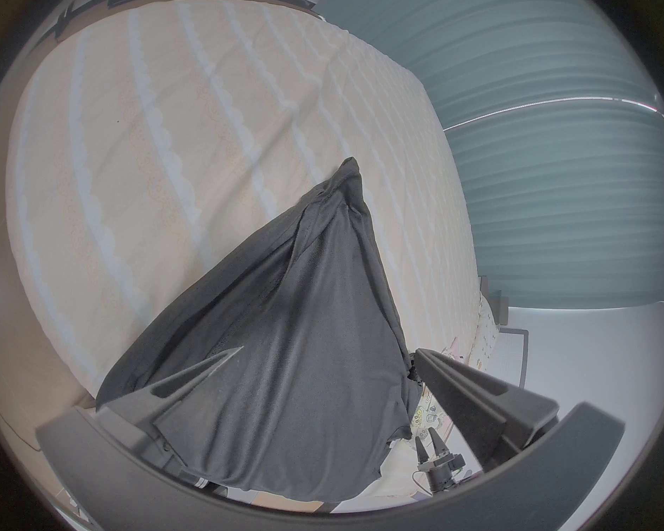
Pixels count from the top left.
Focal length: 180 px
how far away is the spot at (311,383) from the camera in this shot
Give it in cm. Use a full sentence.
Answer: Seen from the camera, the spot at (311,383) lies at a depth of 19.3 centimeters.
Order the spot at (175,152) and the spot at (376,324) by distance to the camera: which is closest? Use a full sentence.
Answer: Looking at the spot at (175,152) and the spot at (376,324), the camera sits closer to the spot at (175,152).
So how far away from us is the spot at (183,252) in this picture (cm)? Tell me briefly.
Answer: The spot at (183,252) sits 12.0 centimeters from the camera.
